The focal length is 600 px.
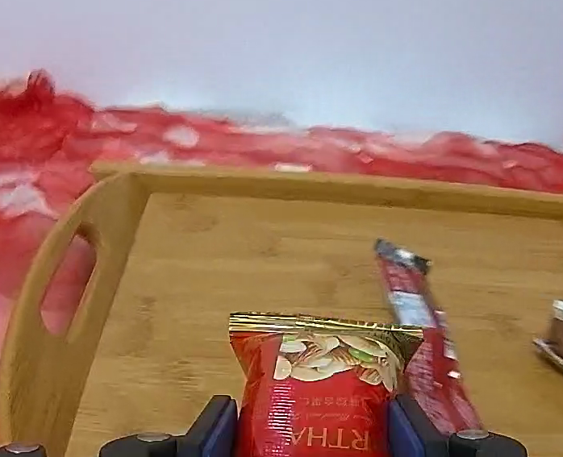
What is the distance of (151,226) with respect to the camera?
0.373 m

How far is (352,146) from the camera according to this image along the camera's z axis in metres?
0.513

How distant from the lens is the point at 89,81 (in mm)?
601

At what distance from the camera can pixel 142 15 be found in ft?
1.853

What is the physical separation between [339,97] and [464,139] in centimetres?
16.0

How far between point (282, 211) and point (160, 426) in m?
0.183

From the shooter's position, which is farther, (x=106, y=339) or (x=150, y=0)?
(x=150, y=0)

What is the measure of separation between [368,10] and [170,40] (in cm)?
19.9

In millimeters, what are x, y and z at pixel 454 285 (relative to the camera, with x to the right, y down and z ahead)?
(101, 33, 340)

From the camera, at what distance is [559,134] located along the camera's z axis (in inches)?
24.94

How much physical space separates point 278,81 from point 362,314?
13.95 inches

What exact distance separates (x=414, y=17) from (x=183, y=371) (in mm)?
442

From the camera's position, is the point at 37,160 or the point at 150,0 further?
the point at 150,0

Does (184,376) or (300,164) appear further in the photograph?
(300,164)

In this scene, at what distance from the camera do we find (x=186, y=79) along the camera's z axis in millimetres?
604

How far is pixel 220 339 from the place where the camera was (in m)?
0.294

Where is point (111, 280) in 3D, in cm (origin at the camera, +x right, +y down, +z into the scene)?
(-9.4, 2.8, 32.2)

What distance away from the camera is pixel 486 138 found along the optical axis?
0.639m

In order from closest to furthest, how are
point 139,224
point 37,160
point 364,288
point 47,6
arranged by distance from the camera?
point 364,288 → point 139,224 → point 37,160 → point 47,6

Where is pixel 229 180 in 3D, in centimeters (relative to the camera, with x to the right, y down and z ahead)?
(-3.5, -3.2, 40.1)

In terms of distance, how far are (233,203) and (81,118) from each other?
23.1 centimetres

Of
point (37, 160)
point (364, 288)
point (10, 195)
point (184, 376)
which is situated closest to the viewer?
point (184, 376)

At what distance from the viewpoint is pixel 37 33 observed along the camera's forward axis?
568 mm
